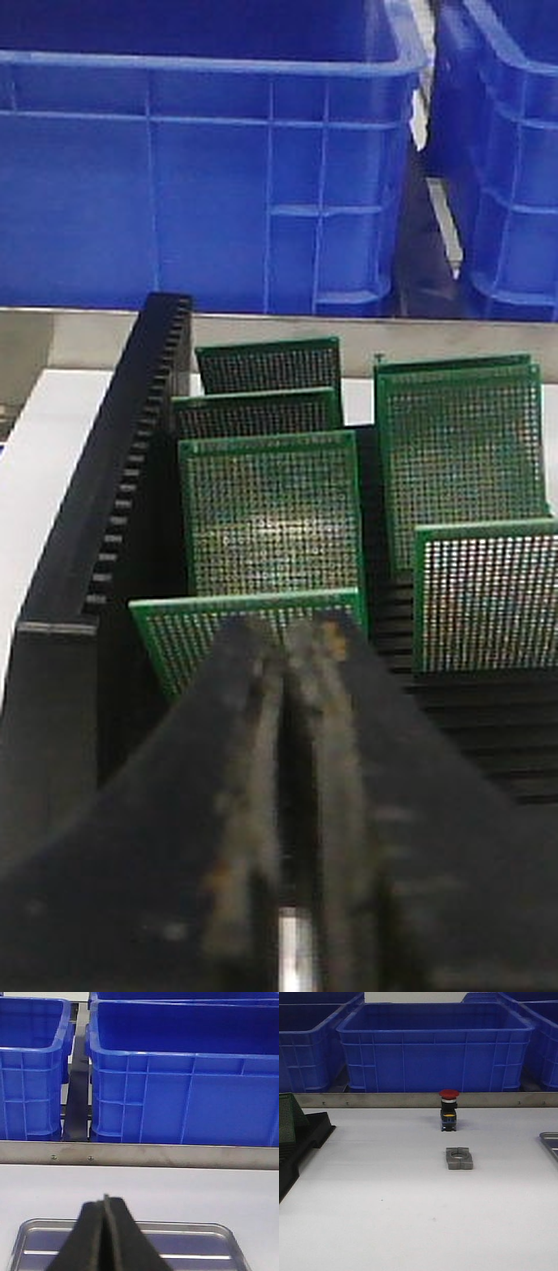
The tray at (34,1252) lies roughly 32.4 cm from the fingertips.
